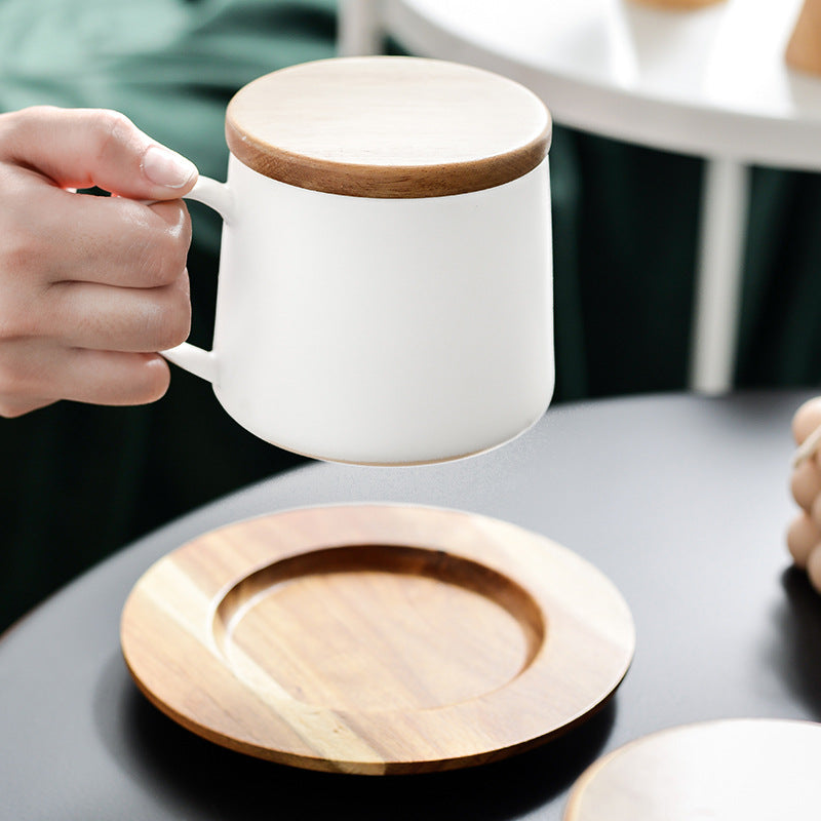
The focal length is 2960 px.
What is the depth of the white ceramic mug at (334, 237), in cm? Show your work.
Edge pixels: (356, 57), (356, 464)
Actual size ≈ 9.7 cm
Size in the image = 464 − 57 = 407 px
Distance = focal length × actual size / size in the image = 2960 × 9.7 / 407 = 70.5 cm
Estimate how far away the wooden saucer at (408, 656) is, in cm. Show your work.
Edge pixels: (120, 637), (634, 637)
Actual size ≈ 13.9 cm
Size in the image = 634 − 120 = 514 px
Distance = focal length × actual size / size in the image = 2960 × 13.9 / 514 = 80.0 cm
